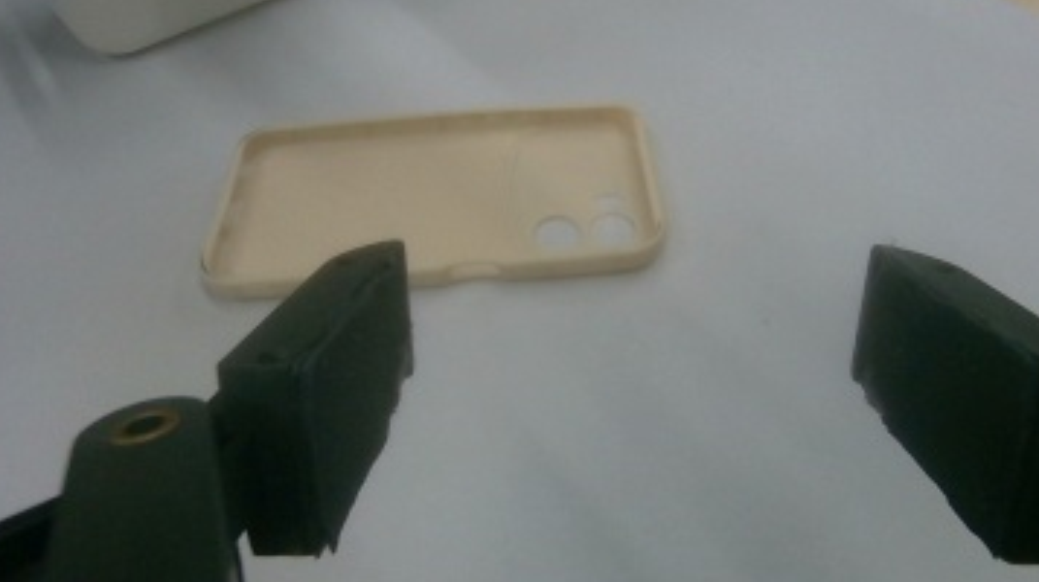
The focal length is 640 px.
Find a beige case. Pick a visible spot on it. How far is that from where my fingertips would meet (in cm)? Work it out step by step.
Where the fingertips would meet: at (625, 272), depth ≈ 11.2 cm
Beige case: at (513, 193), depth ≈ 25.2 cm
Ahead = object depth - fingertip depth = 25.2 - 11.2 = 14.0 cm
Right of the fingertips ≈ -3.3 cm
Down from the fingertips ≈ -2.3 cm
Total distance = sqrt(ahead^2 + right^2 + down^2) = sqrt(14.0^2 + (-3.3)^2 + (-2.3)^2) = 14.6 cm
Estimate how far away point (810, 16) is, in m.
0.323
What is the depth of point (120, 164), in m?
0.262
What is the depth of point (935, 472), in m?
0.080
